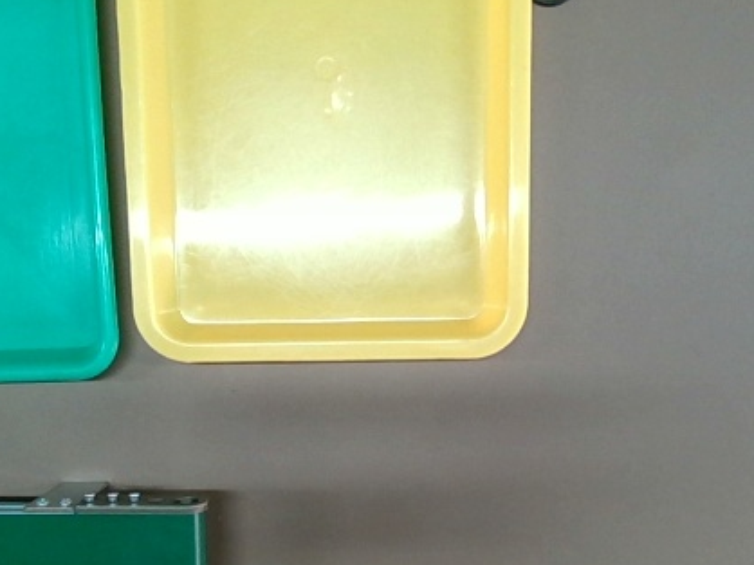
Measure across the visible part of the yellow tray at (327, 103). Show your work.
True span ≈ 26.4 cm
Edge pixels: (127, 155), (527, 155)
Span in pixels = 527 - 127 = 400 px
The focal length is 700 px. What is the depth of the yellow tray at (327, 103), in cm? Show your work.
Distance = focal length · true span / span in pixels = 700 · 26.4 / 400 = 46.2 cm
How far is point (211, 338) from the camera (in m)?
0.481
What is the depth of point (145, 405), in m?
0.502
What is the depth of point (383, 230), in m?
0.486
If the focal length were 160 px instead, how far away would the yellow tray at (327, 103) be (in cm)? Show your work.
Distance = focal length · true span / span in pixels = 160 · 26.4 / 400 = 10.6 cm
